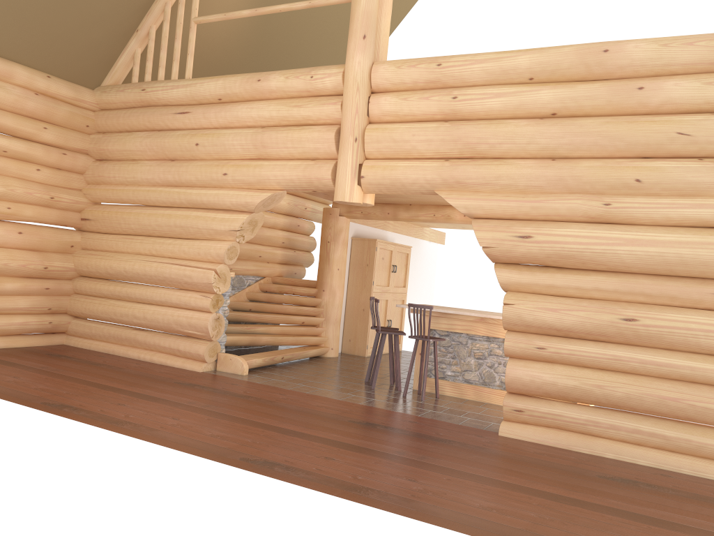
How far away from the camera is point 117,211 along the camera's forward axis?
1028 centimetres

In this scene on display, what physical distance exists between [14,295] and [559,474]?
8.48 m

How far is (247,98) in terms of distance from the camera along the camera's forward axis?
9224mm

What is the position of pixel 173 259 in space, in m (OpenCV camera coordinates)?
(-2.88, -0.14, 9.70)

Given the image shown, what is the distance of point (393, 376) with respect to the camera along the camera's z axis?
989 centimetres

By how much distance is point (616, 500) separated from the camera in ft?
16.8

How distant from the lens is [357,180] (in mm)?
8130

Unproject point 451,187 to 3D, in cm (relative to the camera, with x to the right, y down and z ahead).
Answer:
(116, -99, 756)

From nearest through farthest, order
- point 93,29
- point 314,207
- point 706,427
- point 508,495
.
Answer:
point 508,495 < point 706,427 < point 93,29 < point 314,207

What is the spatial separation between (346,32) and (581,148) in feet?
27.6

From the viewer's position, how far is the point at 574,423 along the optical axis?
6705 millimetres

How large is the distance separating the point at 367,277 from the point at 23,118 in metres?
6.68

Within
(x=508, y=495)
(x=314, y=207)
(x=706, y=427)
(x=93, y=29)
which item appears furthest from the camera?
(x=314, y=207)

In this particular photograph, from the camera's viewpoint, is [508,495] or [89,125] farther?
[89,125]

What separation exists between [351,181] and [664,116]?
3706mm

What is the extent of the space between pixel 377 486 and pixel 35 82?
8409mm

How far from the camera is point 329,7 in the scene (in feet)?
42.3

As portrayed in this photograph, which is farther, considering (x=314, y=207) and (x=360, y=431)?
(x=314, y=207)

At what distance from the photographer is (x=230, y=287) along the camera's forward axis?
963cm

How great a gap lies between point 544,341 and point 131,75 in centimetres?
846

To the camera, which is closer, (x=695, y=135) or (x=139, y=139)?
(x=695, y=135)

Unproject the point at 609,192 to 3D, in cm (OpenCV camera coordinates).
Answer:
(275, -82, 674)

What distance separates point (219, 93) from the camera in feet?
30.8
